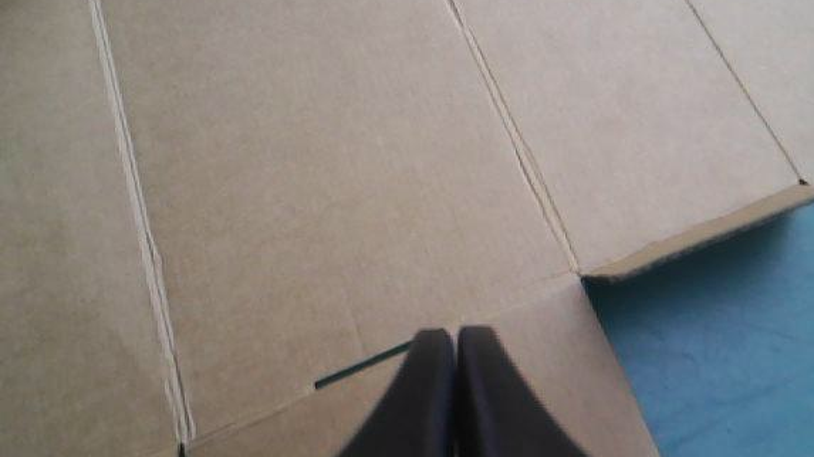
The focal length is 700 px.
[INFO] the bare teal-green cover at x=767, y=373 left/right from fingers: 12.3 cm right.
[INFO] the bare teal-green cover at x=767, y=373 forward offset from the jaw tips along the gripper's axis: 13.0 cm.
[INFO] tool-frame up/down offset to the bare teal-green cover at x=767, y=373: 9.0 cm down.
